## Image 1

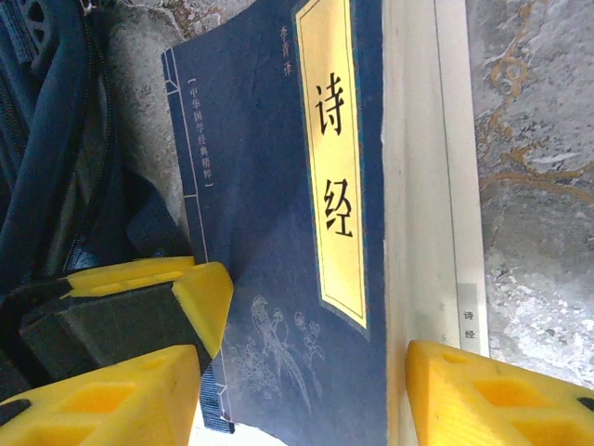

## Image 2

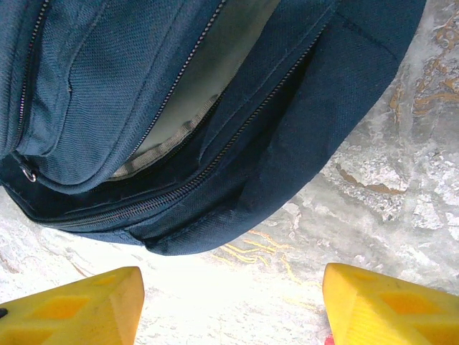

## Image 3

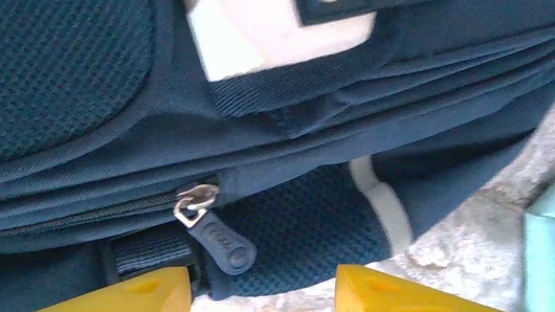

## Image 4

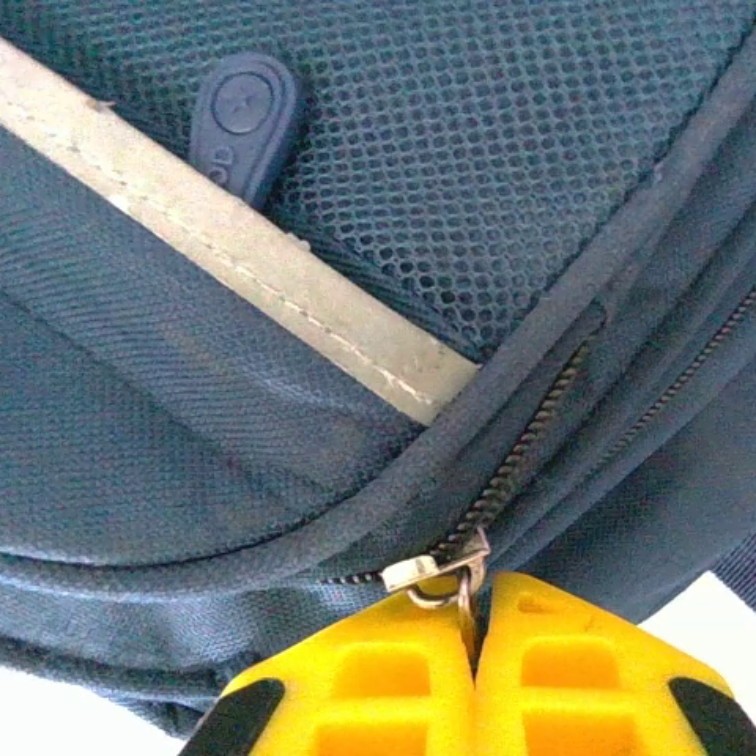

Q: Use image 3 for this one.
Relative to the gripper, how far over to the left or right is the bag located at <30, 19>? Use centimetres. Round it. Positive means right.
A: -6
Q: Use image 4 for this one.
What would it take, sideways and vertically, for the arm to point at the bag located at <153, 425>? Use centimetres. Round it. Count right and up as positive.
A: [-4, 3]
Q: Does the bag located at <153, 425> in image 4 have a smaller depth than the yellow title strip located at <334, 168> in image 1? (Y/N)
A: Y
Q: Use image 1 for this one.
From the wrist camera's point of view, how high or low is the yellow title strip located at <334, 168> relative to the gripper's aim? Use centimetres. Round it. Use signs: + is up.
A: 4
